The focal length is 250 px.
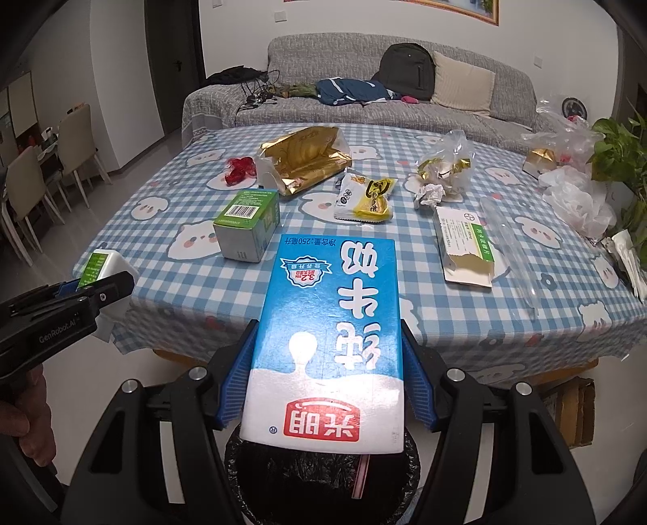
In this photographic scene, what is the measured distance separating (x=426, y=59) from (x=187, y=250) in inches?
66.36

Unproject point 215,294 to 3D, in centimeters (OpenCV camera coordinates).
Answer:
(-11.6, 3.2, 23.4)

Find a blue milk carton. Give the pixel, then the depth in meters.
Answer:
[330,339], 0.101 meters

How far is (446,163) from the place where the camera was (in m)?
0.333

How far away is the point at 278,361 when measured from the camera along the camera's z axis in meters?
0.094

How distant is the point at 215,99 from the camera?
0.920 meters

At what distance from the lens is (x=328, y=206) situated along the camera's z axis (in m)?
0.333

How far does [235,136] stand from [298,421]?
68.4cm

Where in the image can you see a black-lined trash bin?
[319,480]

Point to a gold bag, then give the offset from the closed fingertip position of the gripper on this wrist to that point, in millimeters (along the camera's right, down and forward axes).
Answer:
(303, 155), offset (-43, -208, 243)

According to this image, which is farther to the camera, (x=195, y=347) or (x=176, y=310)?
(x=195, y=347)

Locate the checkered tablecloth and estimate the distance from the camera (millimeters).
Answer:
(445, 311), 219 millimeters

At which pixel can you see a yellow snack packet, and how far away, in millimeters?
[370,196], 335 millimeters

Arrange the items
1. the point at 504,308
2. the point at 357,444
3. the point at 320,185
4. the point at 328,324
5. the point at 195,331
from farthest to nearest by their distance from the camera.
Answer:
the point at 320,185 > the point at 195,331 > the point at 504,308 > the point at 328,324 > the point at 357,444

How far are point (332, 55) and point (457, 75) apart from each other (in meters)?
0.800

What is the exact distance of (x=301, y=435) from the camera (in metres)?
0.075

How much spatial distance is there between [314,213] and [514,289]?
0.887 feet

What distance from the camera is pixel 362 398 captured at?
0.277 ft

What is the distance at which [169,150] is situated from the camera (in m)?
2.260

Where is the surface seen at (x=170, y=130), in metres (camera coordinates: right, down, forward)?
(-2.022, -1.689, 2.361)

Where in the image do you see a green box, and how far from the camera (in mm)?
[248,224], 231 mm

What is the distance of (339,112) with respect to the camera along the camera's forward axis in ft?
3.143

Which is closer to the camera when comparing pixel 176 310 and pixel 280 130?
pixel 176 310
